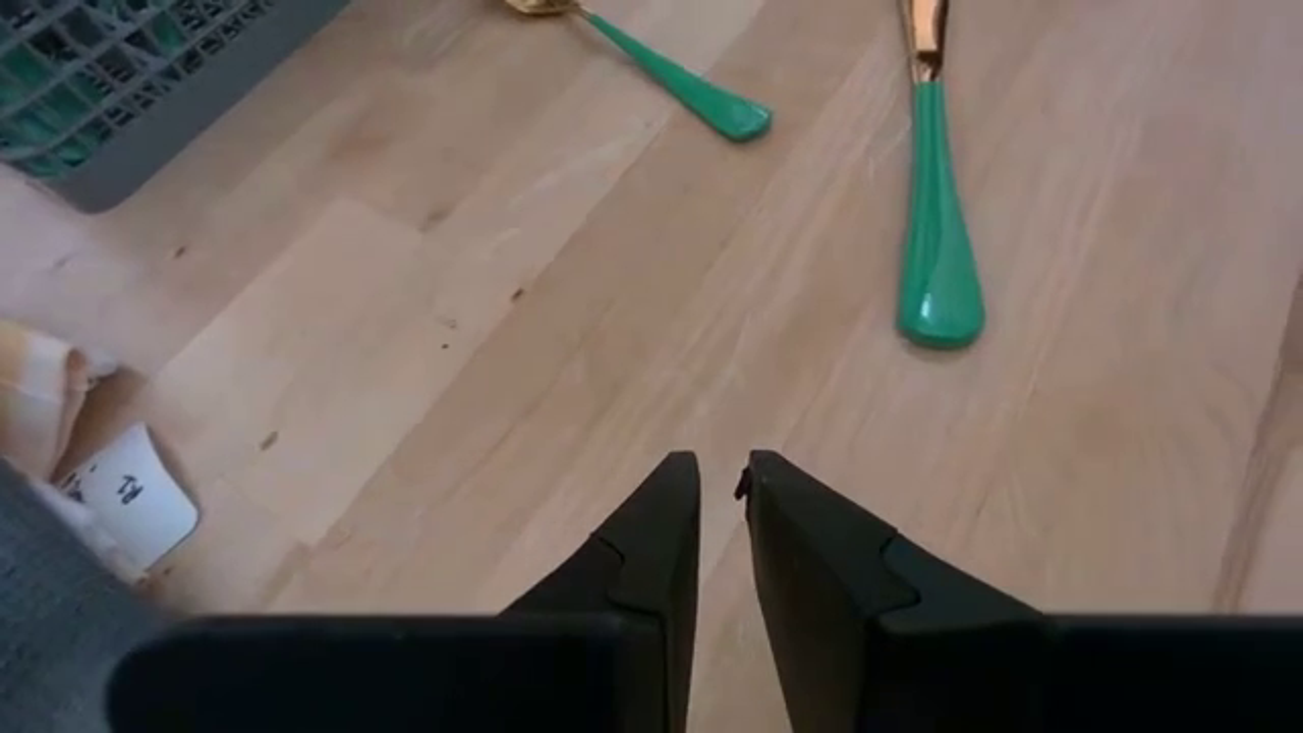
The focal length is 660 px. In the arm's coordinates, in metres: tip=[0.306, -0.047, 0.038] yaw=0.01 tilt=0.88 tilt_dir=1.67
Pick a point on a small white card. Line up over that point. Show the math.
Small white card: at (125, 487)
Spot straight below the gripper: (724, 569)
Gap right in the picture ≈ -0.173 m
Gap up in the picture ≈ 0.028 m
Picture right, in the arm's axes = (cos(yaw), sin(yaw)) = (cos(0.01), sin(0.01)) = (1.000, 0.010)
Picture up, in the arm's axes = (-sin(yaw), cos(yaw)) = (-0.010, 1.000)
Move = gap right × picture right + gap up × picture up = -0.173 × (1.000, 0.010) + 0.028 × (-0.010, 1.000) = (-0.173, 0.026) m
New position = tip + move = (0.306, -0.047) + (-0.173, 0.026) = (0.133, -0.021) m
Distance to move = √((-0.173)² + 0.026²) = 0.175 m
Already lined up (within 0.02 m)? 0.175 ≥ 0.02, so no
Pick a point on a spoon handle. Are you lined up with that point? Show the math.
Spoon handle: at (943, 312)
Spot straight below the gripper: (724, 569)
Gap right in the picture ≈ 0.063 m
Gap up in the picture ≈ 0.065 m
Picture right, in the arm's axes = (cos(yaw), sin(yaw)) = (cos(0.01), sin(0.01)) = (1.000, 0.010)
Picture up, in the arm's axes = (-sin(yaw), cos(yaw)) = (-0.010, 1.000)
Move = gap right × picture right + gap up × picture up = 0.063 × (1.000, 0.010) + 0.065 × (-0.010, 1.000) = (0.062, 0.066) m
New position = tip + move = (0.306, -0.047) + (0.062, 0.066) = (0.368, 0.019) m
Distance to move = √(0.062² + 0.066²) = 0.091 m
Lined up (within 0.02 m)? 0.091 ≥ 0.02, so no
